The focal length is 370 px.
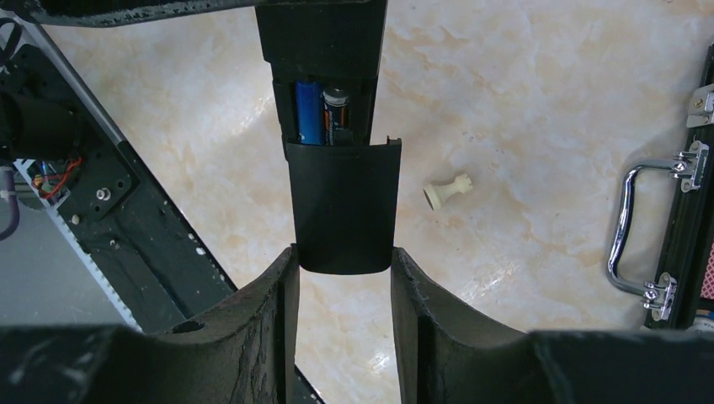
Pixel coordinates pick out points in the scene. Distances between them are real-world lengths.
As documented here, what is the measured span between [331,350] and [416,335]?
0.967ft

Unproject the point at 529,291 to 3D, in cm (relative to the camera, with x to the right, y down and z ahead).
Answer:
(14.7, 7.5, 31.0)

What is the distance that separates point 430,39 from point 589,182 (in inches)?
6.96

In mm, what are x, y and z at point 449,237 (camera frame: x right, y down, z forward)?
(81, 29, 320)

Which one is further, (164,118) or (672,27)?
(164,118)

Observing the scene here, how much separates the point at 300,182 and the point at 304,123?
0.068ft

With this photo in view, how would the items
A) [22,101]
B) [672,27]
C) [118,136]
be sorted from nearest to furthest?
[672,27] < [22,101] < [118,136]

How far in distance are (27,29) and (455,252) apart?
51.3 cm

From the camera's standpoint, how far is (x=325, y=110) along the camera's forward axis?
0.127 m

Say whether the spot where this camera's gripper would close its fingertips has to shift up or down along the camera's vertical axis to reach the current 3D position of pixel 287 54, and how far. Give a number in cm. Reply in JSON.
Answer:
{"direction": "up", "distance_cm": 6.7}

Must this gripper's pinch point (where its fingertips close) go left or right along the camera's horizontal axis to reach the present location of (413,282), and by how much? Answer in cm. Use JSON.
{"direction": "right", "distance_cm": 2.0}

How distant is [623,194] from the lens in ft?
0.928

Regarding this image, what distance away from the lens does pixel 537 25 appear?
11.51 inches

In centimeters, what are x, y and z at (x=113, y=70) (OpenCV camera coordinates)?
(-25.7, -14.1, 37.9)

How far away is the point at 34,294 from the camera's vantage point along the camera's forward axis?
41.6cm

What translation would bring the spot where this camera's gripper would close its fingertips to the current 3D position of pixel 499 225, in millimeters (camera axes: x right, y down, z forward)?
(126, -3, 162)

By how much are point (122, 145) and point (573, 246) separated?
446mm

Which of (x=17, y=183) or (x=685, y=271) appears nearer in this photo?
(x=685, y=271)

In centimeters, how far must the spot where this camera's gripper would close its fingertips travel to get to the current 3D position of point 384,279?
19.6

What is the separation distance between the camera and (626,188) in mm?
280

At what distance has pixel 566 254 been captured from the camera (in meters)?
0.301

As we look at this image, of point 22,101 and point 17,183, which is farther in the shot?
point 17,183

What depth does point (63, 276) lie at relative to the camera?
1.331 ft

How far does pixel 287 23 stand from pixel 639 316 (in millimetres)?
345

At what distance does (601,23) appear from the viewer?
28.3cm

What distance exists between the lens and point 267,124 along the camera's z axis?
0.348 metres

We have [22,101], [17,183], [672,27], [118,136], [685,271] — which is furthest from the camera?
[17,183]
